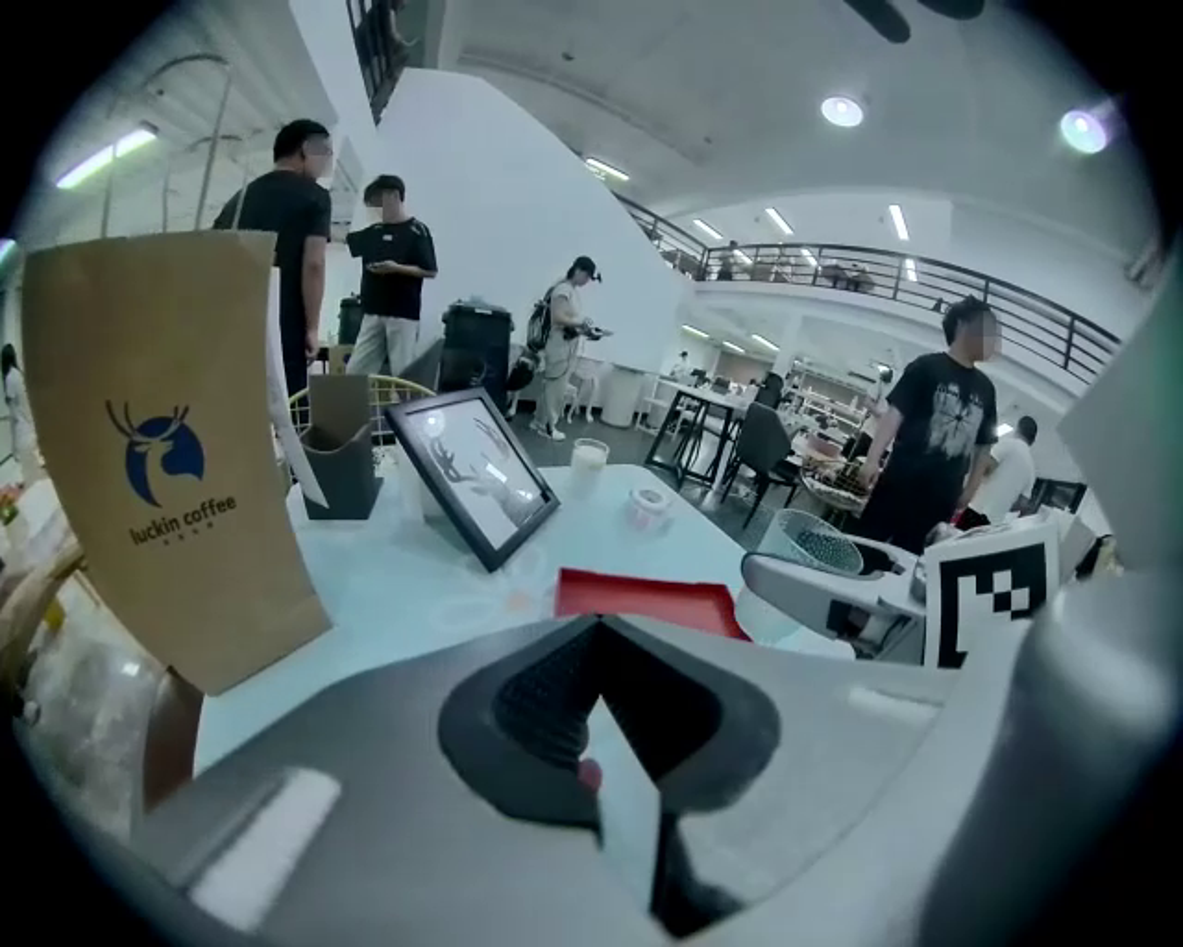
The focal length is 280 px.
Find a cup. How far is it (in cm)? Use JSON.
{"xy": [588, 459], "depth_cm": 41.4}
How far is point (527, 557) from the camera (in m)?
0.296
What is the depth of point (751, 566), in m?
0.164
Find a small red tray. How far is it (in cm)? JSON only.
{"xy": [699, 607], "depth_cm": 27.5}
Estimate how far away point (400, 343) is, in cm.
138.9
